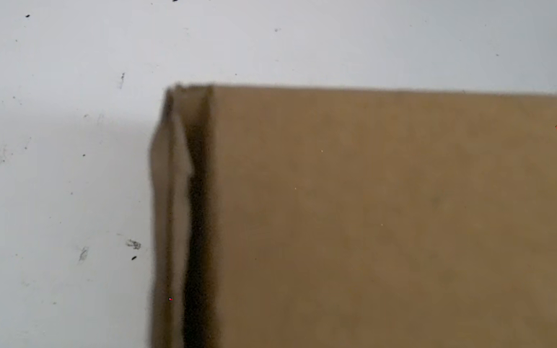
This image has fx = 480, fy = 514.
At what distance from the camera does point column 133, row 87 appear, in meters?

0.289 m

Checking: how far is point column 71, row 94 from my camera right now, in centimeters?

27.6 cm

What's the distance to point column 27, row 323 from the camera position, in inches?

7.5 in

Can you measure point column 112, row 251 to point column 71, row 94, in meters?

0.108 m

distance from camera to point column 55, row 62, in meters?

0.289 m

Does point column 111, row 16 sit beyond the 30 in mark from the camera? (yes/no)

no

